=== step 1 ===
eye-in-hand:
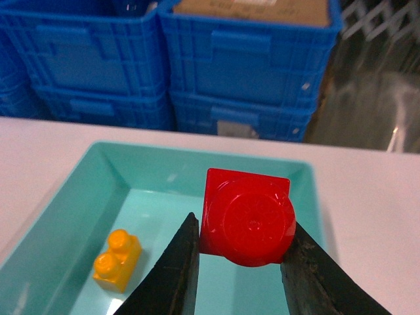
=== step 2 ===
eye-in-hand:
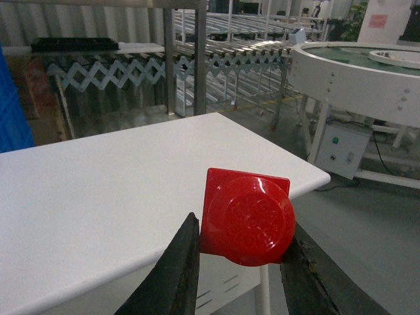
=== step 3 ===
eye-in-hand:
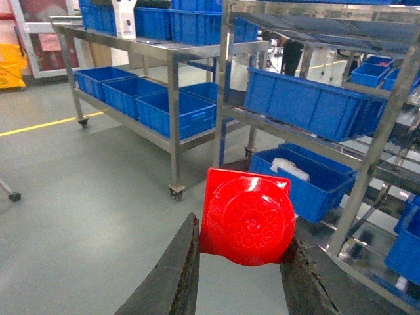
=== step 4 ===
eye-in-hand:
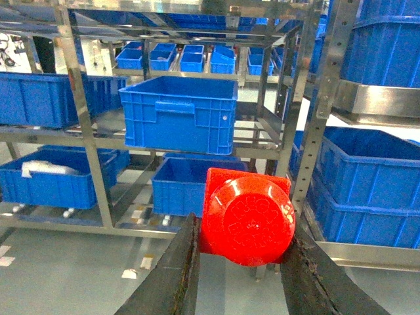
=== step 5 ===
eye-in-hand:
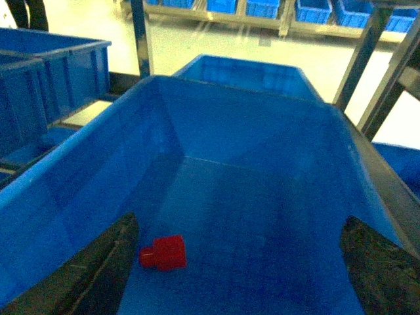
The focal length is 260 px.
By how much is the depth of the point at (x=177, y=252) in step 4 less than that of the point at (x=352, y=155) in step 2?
1532 millimetres
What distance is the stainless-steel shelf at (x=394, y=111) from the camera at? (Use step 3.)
725 millimetres
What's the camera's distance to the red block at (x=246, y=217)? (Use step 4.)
78 millimetres
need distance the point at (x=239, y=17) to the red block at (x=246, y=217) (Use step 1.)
516 millimetres
